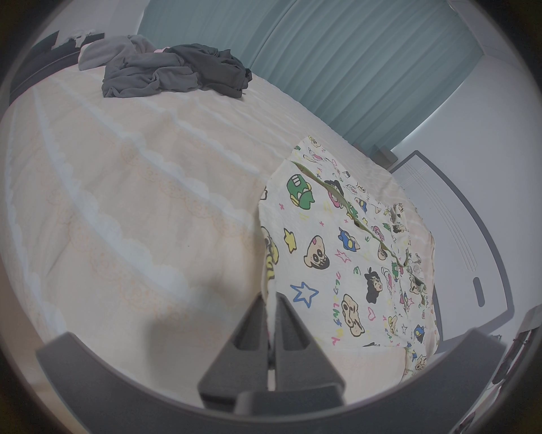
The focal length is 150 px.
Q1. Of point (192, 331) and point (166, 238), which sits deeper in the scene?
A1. Point (166, 238).

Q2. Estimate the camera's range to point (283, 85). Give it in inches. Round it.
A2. 43 inches.

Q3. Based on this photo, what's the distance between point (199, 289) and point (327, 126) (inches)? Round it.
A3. 48 inches.

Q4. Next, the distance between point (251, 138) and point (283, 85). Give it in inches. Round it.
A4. 55 inches.

